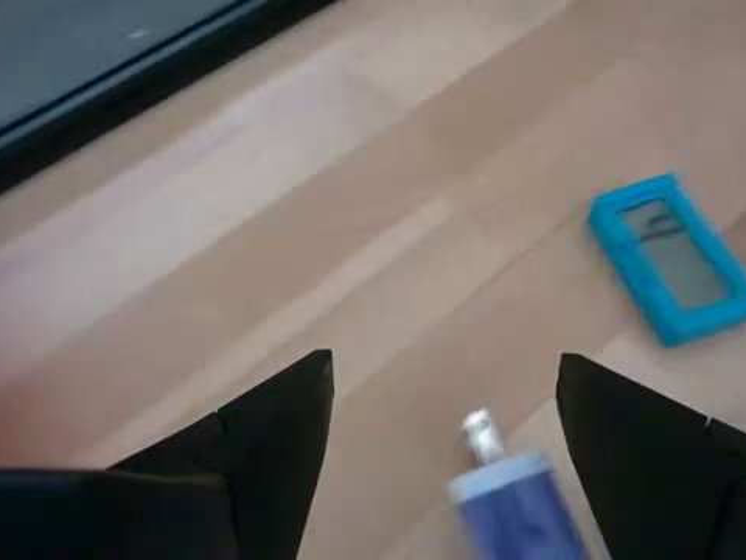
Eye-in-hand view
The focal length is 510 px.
width (the small blue charger block at 697,294): 4 centimeters
the small blue charger block at 697,294 actual length: 6 centimeters
the small blue charger block at 697,294 depth from viewpoint: 18 centimeters
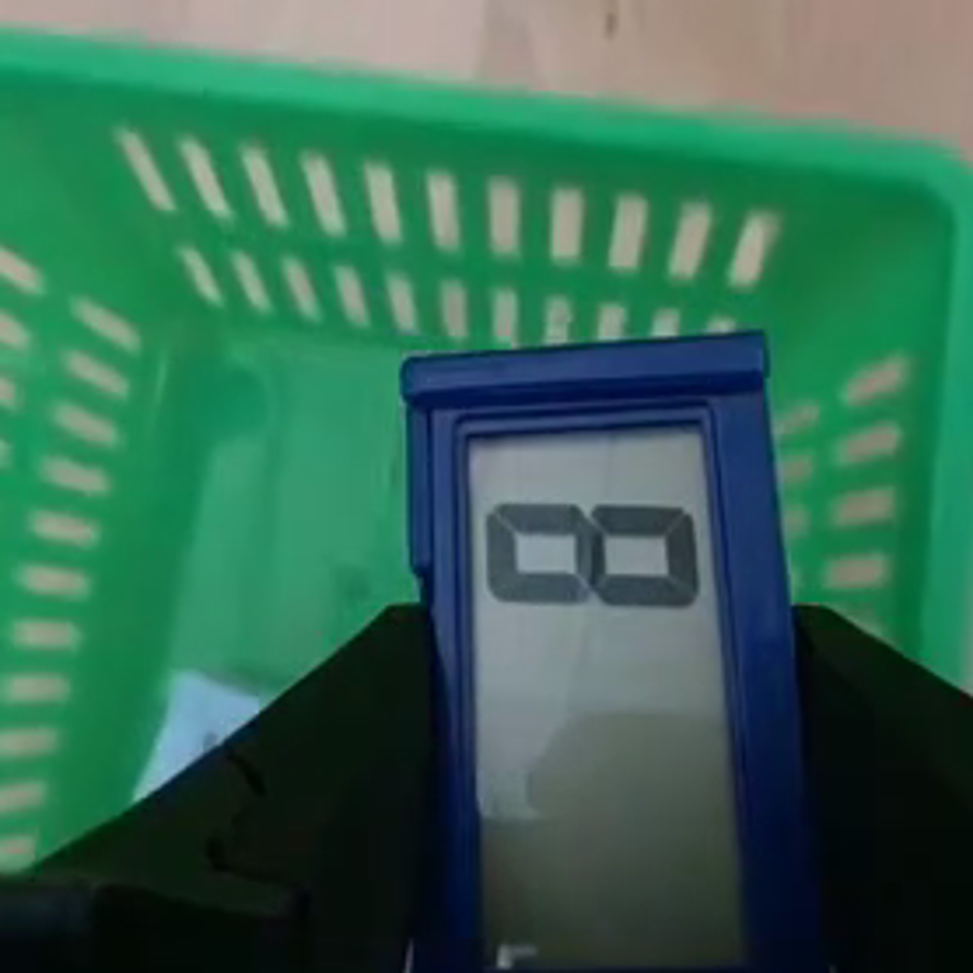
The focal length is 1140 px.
width (the small display at 603,740): 2 centimeters
the small display at 603,740 actual length: 4 centimeters
the green bin depth from viewpoint: 15 centimeters
